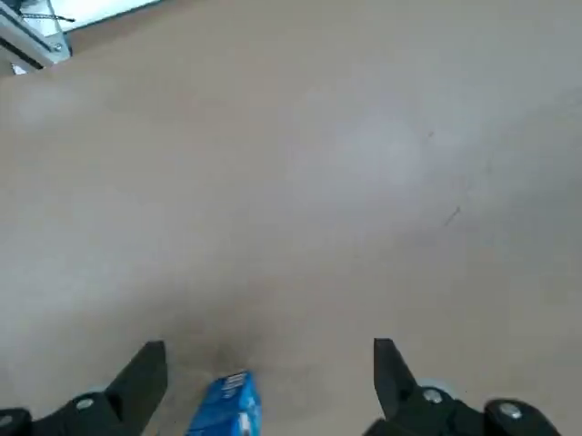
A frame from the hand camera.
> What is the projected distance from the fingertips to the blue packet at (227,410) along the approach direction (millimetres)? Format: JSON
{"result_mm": 203}
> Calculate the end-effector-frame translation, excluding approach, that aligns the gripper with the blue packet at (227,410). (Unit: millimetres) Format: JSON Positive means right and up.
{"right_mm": -62, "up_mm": -176}
